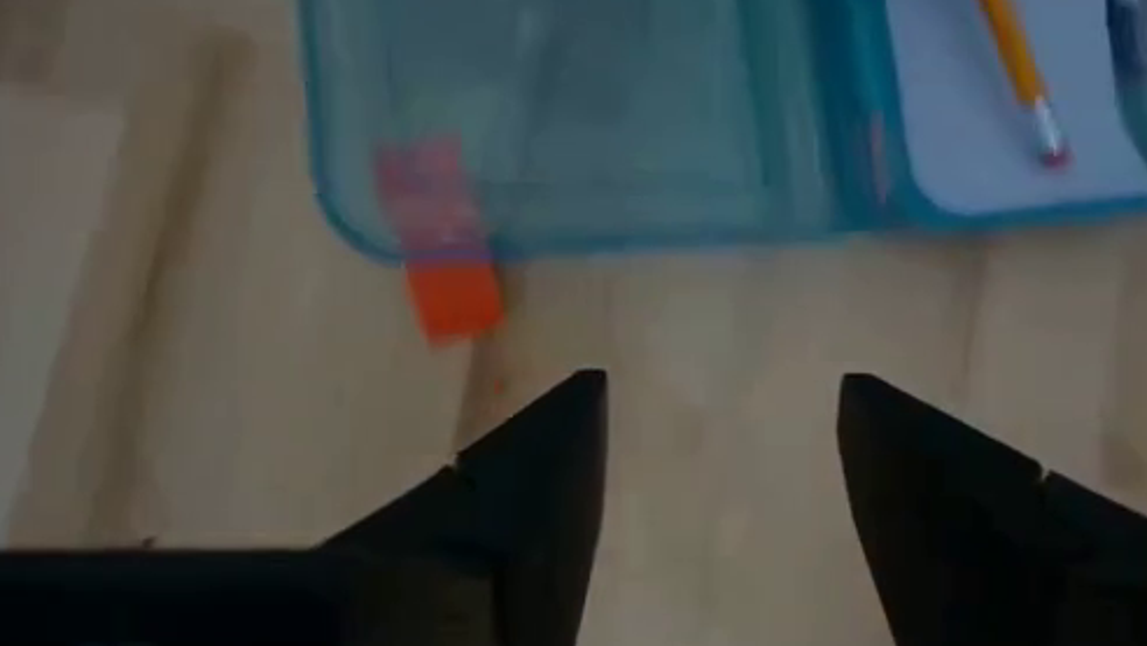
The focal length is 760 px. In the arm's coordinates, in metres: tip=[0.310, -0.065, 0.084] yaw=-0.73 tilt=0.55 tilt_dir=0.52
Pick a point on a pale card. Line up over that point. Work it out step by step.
Pale card: at (8, 276)
Spot straight below the gripper: (641, 416)
Error right in the picture ≈ -0.149 m
Error up in the picture ≈ 0.032 m
Picture right, in the arm's axes = (cos(yaw), sin(yaw)) = (cos(-0.73), sin(-0.73)) = (0.745, -0.667)
Picture up, in the arm's axes = (-sin(yaw), cos(yaw)) = (0.667, 0.745)
Move = error right × picture right + error up × picture up = -0.149 × (0.745, -0.667) + 0.032 × (0.667, 0.745) = (-0.090, 0.123) m
Target = tip + move = (0.310, -0.065) + (-0.090, 0.123) = (0.220, 0.058) m
Distance to move = √((-0.090)² + 0.123²) = 0.152 m
Lined up before moving (within 0.02 m)? 0.152 ≥ 0.02, so no
